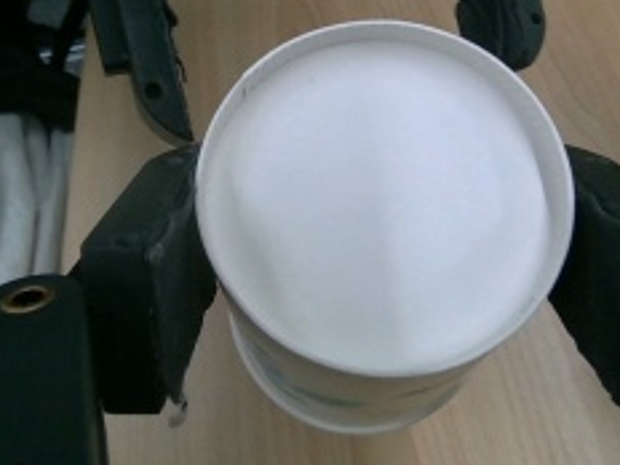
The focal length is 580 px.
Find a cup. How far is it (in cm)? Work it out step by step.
Position in the image: (386, 177)
Endpoints: (239, 81), (501, 344)
Apparent span = √((501 - 239)² + (344 - 81)²) = 371 px
Physical span ≈ 5.2 cm
Depth = focal length · physical span / apparent span = 580 · 5.2 / 371 = 8.1 cm
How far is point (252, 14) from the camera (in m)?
0.345
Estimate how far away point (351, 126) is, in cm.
8.8
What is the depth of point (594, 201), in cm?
8.1
